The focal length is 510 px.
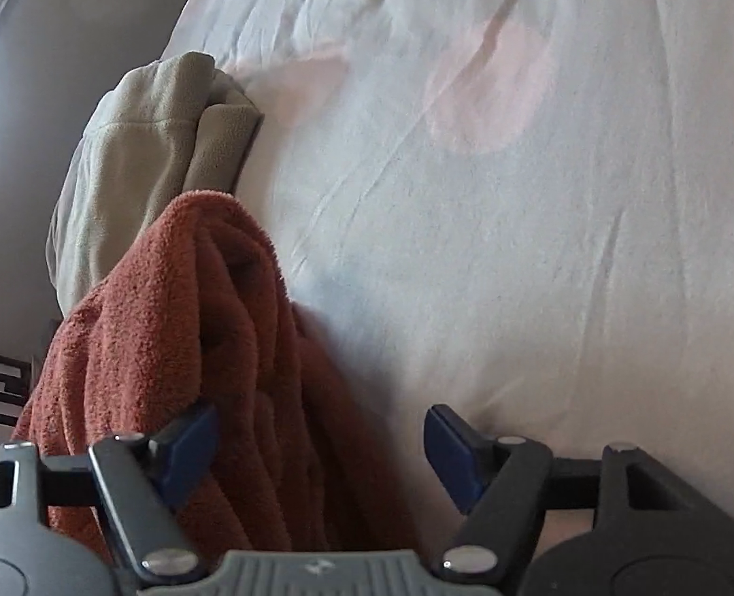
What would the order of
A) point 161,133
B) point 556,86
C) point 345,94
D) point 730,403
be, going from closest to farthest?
point 730,403, point 556,86, point 345,94, point 161,133

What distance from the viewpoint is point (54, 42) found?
1.17 metres

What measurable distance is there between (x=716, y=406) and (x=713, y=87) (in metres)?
0.11

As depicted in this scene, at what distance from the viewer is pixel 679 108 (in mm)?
151

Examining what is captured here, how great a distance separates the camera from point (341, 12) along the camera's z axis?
1.078 ft

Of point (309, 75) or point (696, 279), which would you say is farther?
point (309, 75)

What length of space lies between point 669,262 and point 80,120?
1596 mm

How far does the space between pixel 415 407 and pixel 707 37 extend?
0.19 metres

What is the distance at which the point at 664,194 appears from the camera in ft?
0.50

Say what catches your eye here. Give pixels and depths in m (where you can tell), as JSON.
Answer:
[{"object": "beige garment", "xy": [145, 160], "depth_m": 0.399}, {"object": "bed sheet", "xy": [601, 175], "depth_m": 0.172}, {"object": "red garment", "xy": [193, 337]}]

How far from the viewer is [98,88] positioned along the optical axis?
4.281ft

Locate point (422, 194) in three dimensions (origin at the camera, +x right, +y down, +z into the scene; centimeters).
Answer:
(2.7, -4.9, 23.7)

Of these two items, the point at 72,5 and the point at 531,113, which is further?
the point at 72,5

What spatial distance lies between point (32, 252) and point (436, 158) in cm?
152.9

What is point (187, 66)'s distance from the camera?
14.72 inches

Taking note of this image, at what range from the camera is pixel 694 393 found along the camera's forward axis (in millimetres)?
133

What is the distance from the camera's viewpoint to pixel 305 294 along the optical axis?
0.29 m

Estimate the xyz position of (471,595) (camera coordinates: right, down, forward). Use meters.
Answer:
(0.013, 0.035, 0.053)
